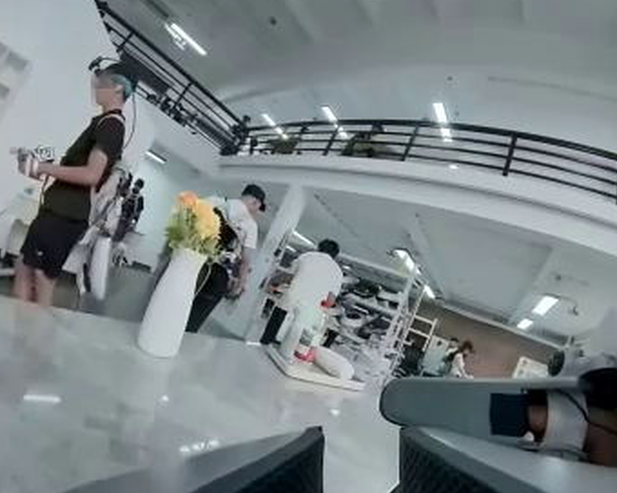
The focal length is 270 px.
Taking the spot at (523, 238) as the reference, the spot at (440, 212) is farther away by 0.57 m.
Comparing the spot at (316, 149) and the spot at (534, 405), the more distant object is the spot at (316, 149).
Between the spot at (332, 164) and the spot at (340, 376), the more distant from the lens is the spot at (332, 164).
